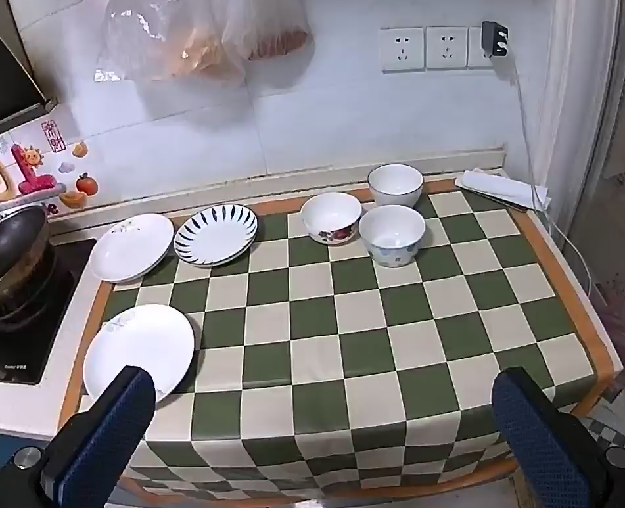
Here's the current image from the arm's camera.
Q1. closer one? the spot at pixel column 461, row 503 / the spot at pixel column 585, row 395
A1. the spot at pixel column 585, row 395

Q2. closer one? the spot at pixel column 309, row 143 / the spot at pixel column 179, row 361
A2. the spot at pixel column 179, row 361

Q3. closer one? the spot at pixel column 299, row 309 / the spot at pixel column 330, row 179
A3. the spot at pixel column 299, row 309

